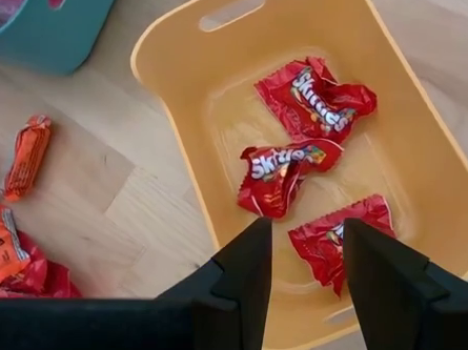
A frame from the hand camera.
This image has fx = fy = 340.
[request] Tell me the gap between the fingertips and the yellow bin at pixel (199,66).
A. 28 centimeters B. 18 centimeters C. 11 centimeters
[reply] B
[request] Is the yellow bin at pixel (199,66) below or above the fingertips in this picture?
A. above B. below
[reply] A
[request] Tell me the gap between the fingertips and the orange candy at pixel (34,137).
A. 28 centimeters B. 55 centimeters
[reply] A
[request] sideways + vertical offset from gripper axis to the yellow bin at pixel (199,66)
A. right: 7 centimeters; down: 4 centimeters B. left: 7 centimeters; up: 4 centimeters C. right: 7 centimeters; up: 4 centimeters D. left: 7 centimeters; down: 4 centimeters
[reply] B
